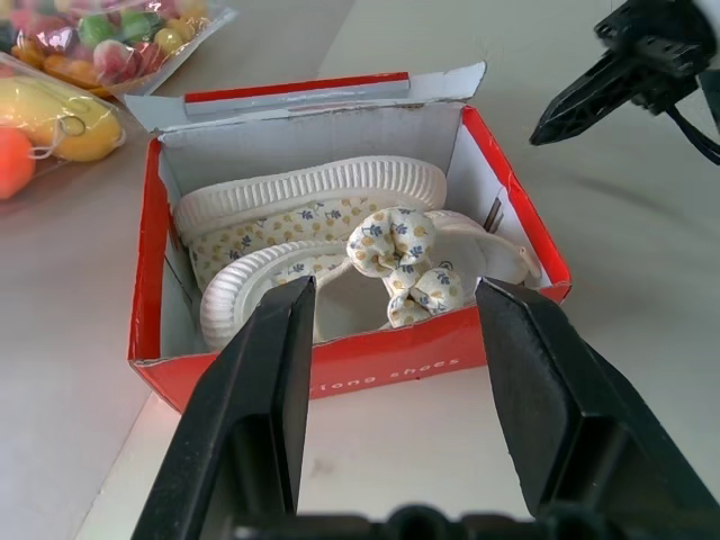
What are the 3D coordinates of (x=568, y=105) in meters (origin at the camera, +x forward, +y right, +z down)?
(0.263, 0.125, -0.100)

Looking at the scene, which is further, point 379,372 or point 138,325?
point 379,372

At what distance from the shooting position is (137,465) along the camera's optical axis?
0.210 metres

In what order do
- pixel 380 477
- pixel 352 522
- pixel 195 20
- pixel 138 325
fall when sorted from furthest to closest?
pixel 195 20, pixel 380 477, pixel 138 325, pixel 352 522

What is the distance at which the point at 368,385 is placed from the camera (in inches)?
9.12

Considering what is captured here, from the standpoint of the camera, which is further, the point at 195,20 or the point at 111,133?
the point at 195,20

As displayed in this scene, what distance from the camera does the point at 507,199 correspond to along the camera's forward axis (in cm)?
23.6

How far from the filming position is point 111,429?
21.7 cm

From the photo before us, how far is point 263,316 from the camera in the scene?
0.076 meters

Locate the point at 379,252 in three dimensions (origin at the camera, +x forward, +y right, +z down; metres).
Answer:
(0.184, 0.008, -0.008)

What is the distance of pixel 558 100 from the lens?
0.887 ft

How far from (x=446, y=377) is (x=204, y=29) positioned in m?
0.365

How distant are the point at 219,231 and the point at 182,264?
0.027 metres

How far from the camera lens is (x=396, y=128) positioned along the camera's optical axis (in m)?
0.264

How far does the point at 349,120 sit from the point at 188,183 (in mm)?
102

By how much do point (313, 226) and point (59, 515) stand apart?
0.596 feet

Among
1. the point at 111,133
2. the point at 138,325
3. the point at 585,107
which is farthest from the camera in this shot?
the point at 111,133

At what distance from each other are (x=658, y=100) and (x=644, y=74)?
26 millimetres

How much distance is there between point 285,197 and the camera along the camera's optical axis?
0.243 metres

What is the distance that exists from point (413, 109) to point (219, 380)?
228 mm

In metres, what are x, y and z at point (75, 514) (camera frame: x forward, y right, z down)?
(0.199, -0.130, 0.111)

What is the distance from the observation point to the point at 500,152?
24.1 cm

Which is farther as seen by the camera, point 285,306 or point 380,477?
point 380,477
